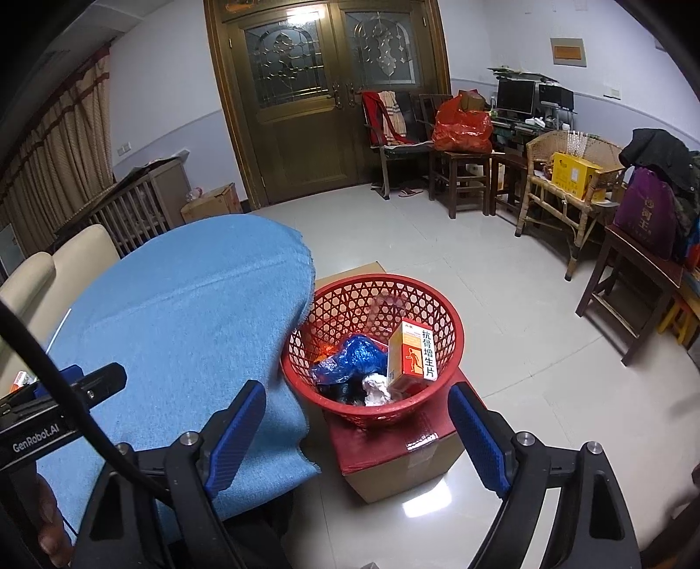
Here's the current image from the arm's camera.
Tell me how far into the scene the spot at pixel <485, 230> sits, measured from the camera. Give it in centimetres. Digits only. 159.7
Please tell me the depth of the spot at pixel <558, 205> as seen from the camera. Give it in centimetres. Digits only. 114.6
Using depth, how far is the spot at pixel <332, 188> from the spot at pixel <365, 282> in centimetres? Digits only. 247.5
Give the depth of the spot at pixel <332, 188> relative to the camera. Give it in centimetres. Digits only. 259.5
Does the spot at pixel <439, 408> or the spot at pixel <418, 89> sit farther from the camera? spot at pixel <418, 89>
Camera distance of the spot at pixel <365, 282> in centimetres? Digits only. 44.0
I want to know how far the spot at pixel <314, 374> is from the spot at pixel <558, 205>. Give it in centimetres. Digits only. 163.4
